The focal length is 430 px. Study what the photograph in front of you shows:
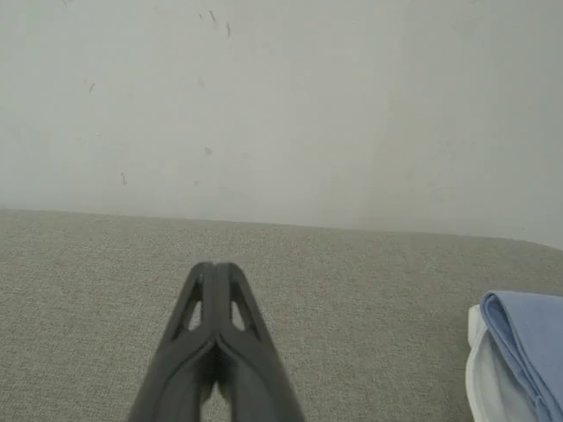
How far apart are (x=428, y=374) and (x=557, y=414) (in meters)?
0.073

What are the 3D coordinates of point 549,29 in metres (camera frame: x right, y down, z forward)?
(0.292, -0.200, 0.512)

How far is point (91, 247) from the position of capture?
0.392 m

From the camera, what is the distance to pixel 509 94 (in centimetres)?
54.5

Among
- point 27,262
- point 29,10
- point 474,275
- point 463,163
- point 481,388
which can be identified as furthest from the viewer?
point 463,163

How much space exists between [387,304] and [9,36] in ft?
1.767

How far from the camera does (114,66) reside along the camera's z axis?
51.9cm

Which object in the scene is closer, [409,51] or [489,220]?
[409,51]

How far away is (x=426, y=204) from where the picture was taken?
0.611 meters

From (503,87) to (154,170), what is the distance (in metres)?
0.446

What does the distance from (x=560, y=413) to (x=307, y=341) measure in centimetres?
14.2

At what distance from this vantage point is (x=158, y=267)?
36.9 cm

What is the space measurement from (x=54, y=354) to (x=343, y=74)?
0.433m

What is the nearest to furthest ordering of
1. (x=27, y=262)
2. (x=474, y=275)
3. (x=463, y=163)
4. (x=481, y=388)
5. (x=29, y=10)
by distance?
(x=481, y=388) < (x=27, y=262) < (x=474, y=275) < (x=29, y=10) < (x=463, y=163)

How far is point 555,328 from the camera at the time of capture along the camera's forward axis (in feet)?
0.909

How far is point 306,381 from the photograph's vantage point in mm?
269

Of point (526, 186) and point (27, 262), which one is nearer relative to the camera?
point (27, 262)

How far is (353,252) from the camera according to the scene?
16.90 inches

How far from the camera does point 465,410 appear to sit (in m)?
0.267

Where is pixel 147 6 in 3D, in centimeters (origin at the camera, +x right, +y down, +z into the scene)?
(-15.8, -24.1, 48.9)

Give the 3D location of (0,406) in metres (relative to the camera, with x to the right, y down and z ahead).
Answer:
(-0.162, 0.114, 0.223)

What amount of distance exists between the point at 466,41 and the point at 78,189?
537 mm

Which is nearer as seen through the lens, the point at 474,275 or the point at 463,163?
the point at 474,275
